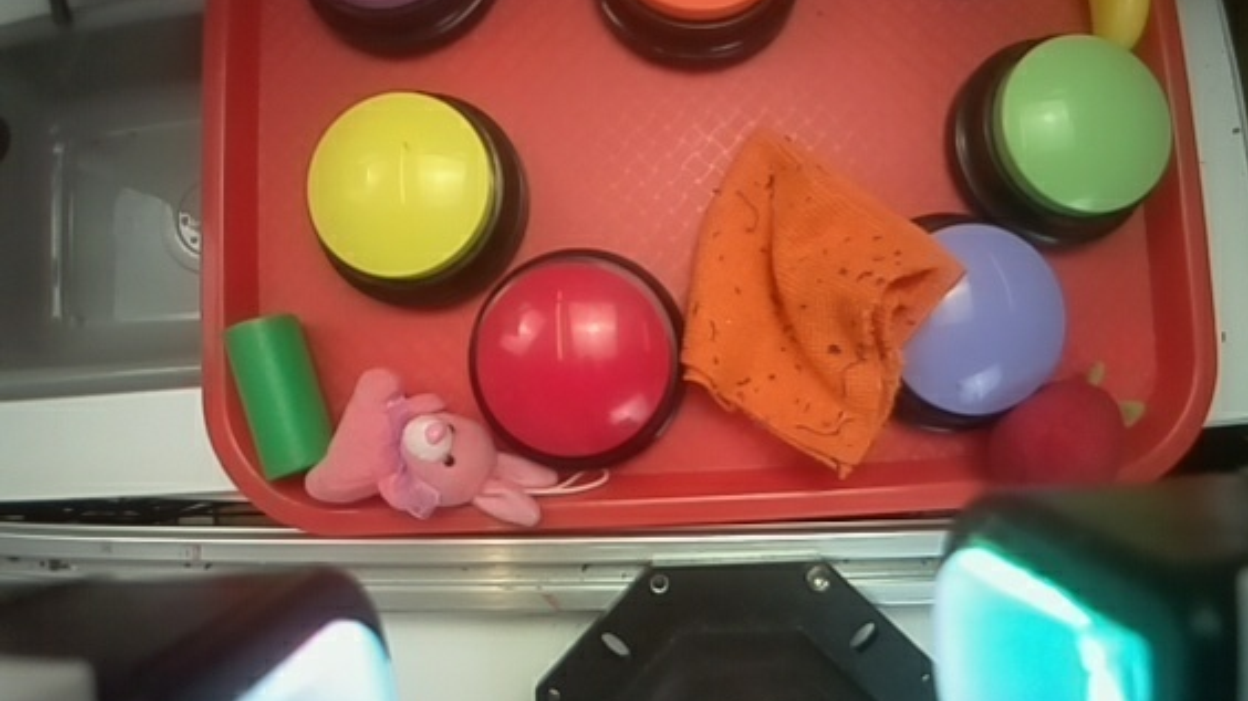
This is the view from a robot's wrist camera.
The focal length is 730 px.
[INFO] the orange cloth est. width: 88 mm
